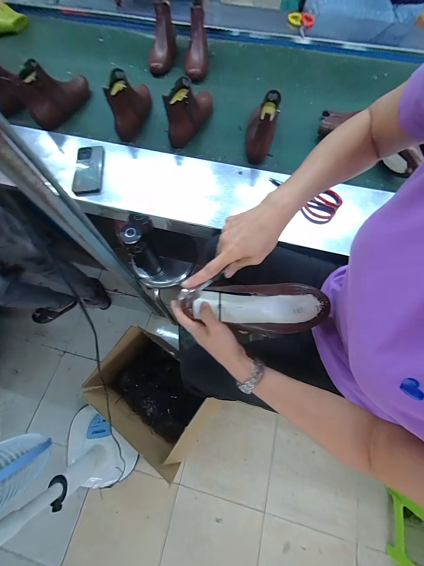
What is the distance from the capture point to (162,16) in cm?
74.9

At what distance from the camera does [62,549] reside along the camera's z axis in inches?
35.19

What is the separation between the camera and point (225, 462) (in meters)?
1.029

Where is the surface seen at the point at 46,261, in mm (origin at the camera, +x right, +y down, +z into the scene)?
(-671, -86, 865)

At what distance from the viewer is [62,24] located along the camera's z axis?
0.907 m

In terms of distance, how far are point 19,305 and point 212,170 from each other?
0.961 m

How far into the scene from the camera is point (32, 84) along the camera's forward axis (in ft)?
2.073

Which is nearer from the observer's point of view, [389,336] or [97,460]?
[389,336]

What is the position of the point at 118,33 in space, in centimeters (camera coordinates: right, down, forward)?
(-39.8, -106.2, 90.9)

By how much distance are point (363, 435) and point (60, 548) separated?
137.7 centimetres

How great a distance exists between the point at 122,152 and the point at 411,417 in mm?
833

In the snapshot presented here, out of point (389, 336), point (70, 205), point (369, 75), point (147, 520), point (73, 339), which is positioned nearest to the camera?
point (389, 336)

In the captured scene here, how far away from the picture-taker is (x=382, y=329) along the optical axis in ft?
0.640

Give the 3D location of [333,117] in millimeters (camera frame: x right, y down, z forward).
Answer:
(383, -519, 672)

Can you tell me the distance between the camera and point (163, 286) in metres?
0.814

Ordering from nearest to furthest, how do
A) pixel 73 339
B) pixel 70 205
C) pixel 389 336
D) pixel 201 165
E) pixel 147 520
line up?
pixel 389 336 → pixel 70 205 → pixel 201 165 → pixel 147 520 → pixel 73 339

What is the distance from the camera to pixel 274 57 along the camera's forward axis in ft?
2.830

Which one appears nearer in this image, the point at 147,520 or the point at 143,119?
the point at 143,119

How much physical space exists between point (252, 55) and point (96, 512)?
2.053 meters

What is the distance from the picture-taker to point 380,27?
2.948 ft

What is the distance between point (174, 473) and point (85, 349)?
0.787 meters

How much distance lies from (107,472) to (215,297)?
114.3cm

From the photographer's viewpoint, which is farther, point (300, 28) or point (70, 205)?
point (300, 28)
